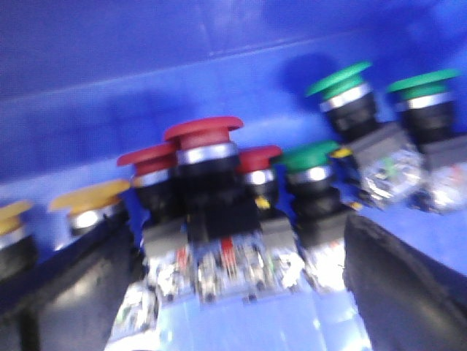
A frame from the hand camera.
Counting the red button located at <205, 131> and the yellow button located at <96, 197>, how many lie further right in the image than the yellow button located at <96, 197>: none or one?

One

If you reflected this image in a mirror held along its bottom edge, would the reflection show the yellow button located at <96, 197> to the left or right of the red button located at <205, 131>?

Left

